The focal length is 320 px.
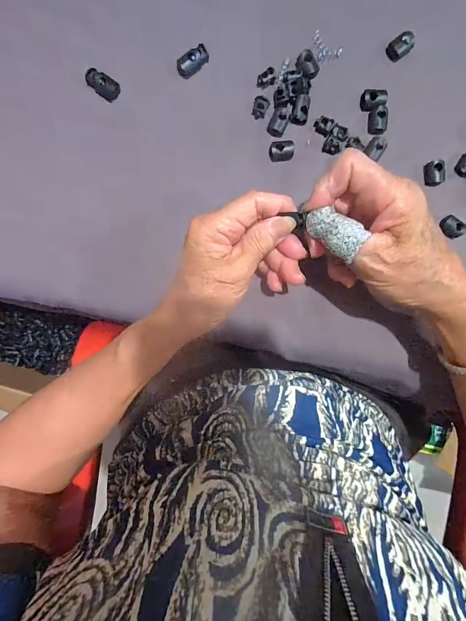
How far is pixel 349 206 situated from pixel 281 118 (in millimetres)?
113

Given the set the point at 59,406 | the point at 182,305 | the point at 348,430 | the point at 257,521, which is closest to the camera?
the point at 257,521

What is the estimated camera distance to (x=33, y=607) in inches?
6.31

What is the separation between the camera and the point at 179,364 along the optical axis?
13.80 inches

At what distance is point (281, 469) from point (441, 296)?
6.48 inches

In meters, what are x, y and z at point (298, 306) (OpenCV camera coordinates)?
(0.058, -0.004, 0.286)

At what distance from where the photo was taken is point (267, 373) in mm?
309

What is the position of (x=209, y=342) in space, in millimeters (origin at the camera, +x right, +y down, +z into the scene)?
(-26, 36, 358)

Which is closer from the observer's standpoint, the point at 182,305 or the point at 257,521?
the point at 257,521

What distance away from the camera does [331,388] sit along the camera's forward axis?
0.311 meters

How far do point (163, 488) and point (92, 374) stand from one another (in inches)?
3.96

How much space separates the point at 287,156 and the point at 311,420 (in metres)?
0.232

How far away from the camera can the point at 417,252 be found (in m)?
0.197

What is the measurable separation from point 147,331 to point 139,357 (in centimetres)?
2.1

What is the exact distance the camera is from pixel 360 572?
0.580ft

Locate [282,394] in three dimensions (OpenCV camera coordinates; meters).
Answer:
(0.047, 0.079, 0.299)

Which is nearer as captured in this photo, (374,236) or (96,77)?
(374,236)

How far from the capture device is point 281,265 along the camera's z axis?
0.249 metres

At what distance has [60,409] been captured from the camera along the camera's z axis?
251 millimetres

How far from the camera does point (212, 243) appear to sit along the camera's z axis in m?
0.222

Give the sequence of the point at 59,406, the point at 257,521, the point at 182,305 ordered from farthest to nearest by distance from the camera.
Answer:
the point at 59,406 > the point at 182,305 > the point at 257,521

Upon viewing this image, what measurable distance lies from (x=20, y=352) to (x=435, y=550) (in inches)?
32.23

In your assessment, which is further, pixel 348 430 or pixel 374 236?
pixel 348 430
